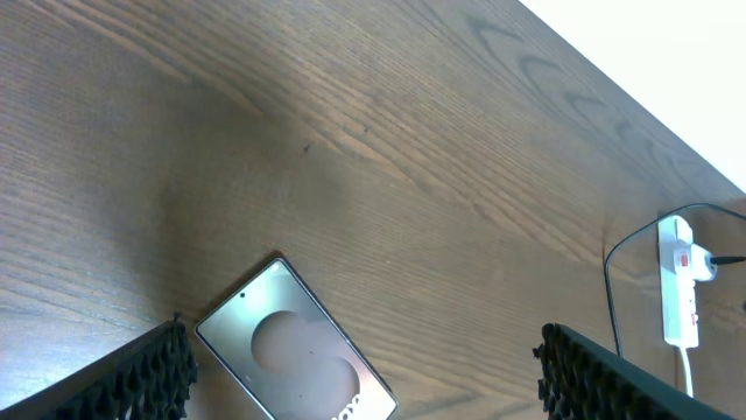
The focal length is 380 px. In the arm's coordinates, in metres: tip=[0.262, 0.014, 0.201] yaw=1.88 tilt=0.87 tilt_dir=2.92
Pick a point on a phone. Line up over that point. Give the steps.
Phone: pixel (271, 333)
Where the gripper would land: (222, 321)
Gap right in the picture ≈ 0.037 m
Gap up in the picture ≈ -0.009 m
Picture right, in the arm's axes = (cos(yaw), sin(yaw)) = (cos(1.88), sin(1.88)) = (-0.304, 0.953)
Picture up, in the arm's axes = (-sin(yaw), cos(yaw)) = (-0.953, -0.304)
Move = gap right * picture right + gap up * picture up = 0.037 * (-0.304, 0.953) + (-0.009) * (-0.953, -0.304) = (-0.003, 0.038) m
Target = tip + move = (0.262, 0.014) + (-0.003, 0.038) = (0.259, 0.052) m
Length of the move = sqrt((-0.003)^2 + 0.038^2) = 0.038 m
Lined up before the move (within 0.02 m)? 0.038 >= 0.02, so no
